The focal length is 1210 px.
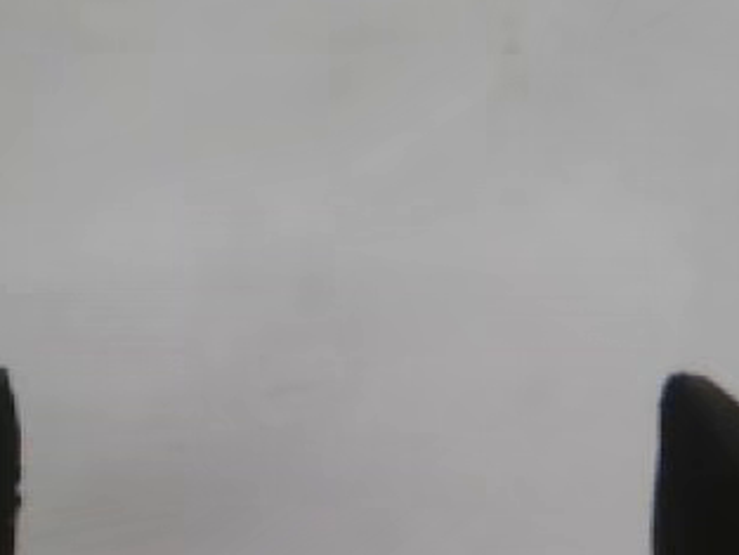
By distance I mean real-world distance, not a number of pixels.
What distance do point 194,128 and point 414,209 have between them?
86 mm

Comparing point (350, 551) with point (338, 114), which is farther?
point (338, 114)

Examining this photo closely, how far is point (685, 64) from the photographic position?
0.445m

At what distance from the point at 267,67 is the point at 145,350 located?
4.98 inches

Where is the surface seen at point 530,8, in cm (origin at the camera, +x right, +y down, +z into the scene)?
(6.2, -10.4, 46.3)

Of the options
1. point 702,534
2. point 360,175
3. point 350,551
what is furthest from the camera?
point 360,175

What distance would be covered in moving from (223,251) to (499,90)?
0.120 m

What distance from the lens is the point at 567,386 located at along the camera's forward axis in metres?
0.367

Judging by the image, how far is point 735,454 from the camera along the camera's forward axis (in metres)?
0.105

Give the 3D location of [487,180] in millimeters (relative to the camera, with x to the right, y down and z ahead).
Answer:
(40, -33, 413)

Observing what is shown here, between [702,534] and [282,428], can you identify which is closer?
[702,534]

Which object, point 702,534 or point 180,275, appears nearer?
point 702,534

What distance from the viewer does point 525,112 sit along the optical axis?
43.1 centimetres

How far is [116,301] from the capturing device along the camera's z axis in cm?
38.4

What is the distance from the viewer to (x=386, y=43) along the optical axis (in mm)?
452

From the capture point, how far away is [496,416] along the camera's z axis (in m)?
0.361

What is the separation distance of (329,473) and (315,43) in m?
0.176

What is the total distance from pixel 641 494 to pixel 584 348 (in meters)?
0.048

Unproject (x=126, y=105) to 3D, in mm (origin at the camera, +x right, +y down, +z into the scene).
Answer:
(-88, -62, 433)

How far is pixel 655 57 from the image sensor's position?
0.447 metres

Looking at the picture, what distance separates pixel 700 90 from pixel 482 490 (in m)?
0.178

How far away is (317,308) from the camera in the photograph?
383 millimetres

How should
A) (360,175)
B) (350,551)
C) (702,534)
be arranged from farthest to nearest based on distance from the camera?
(360,175) → (350,551) → (702,534)
